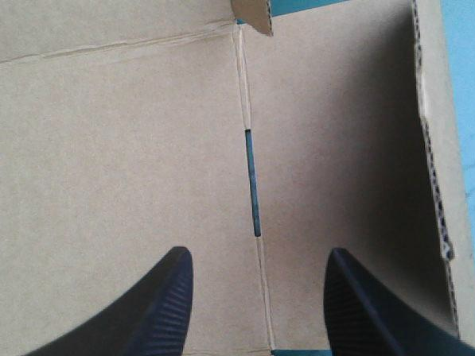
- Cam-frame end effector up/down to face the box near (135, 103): up
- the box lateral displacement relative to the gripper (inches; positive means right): -2.8
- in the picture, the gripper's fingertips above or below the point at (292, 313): above
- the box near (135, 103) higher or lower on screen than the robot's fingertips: higher
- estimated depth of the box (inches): 9.2
